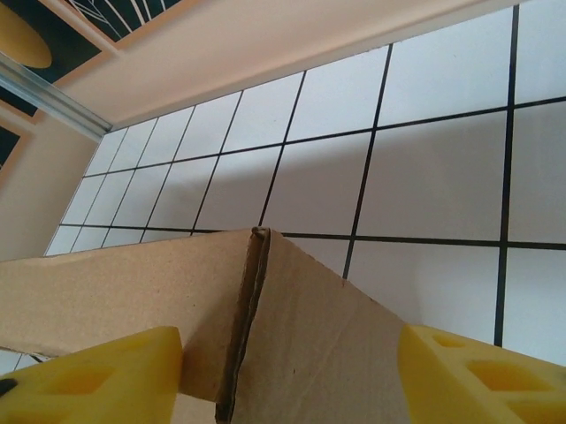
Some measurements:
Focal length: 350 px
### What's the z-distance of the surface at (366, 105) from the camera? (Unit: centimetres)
31.7 cm

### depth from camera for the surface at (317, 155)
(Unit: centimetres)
32.8 cm

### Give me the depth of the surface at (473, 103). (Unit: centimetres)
25.5 cm

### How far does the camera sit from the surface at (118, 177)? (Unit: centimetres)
58.0 cm

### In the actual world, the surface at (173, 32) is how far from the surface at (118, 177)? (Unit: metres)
0.255 m

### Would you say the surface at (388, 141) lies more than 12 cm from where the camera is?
yep

